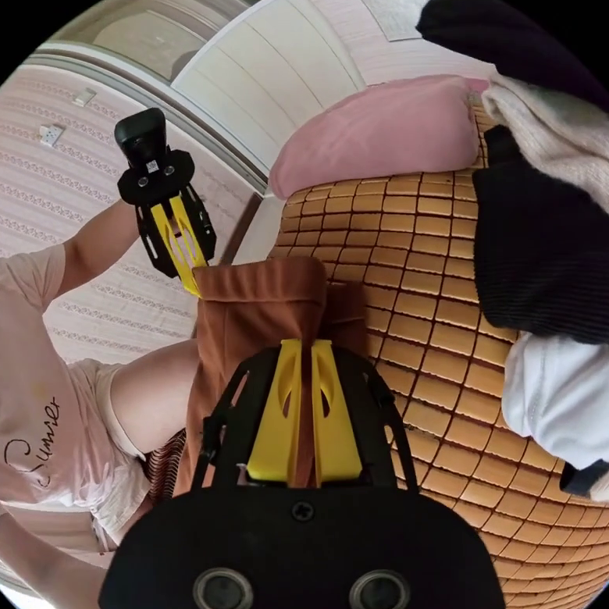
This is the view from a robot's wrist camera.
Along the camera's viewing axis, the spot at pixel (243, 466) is 5 centimetres out.
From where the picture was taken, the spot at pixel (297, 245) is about 31 centimetres away.
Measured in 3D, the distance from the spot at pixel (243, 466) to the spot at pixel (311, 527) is 3 centimetres.
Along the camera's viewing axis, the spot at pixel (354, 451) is 6 centimetres out.
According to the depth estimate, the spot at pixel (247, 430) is 6 centimetres from the camera.
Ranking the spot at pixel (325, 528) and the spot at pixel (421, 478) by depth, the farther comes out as the spot at pixel (421, 478).
